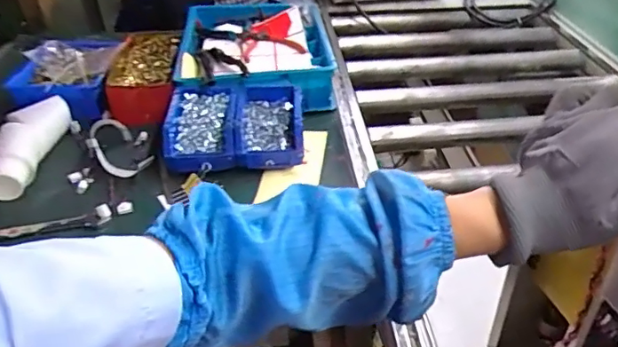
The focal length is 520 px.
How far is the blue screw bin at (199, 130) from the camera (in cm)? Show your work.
Edges: (196, 88), (196, 172)
Actual size ~ 13.2 cm
Apparent size = 172 - 88 = 84 px
Depth = focal length * actual size / apparent size = 520 * 13.2 / 84 = 81.7 cm
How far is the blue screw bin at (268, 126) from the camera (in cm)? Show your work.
Edges: (270, 83), (269, 169)
Actual size ~ 13.7 cm
Apparent size = sqrt((270 - 269)**2 + (169 - 83)**2) = 86 px
Depth = focal length * actual size / apparent size = 520 * 13.7 / 86 = 82.8 cm
